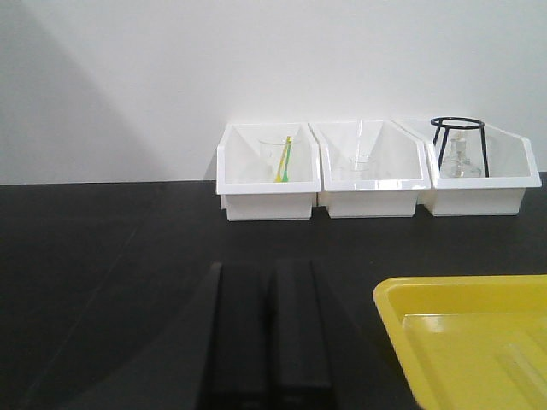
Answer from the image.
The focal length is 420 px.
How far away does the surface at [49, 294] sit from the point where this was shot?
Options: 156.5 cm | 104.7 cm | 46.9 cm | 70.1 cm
46.9 cm
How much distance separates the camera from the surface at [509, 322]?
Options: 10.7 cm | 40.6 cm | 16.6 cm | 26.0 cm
40.6 cm
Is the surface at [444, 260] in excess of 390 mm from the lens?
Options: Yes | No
Yes
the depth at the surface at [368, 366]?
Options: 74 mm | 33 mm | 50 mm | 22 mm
74 mm
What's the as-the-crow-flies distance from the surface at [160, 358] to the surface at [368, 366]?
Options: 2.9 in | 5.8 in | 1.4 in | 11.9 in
1.4 in
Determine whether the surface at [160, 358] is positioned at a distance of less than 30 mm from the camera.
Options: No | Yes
No
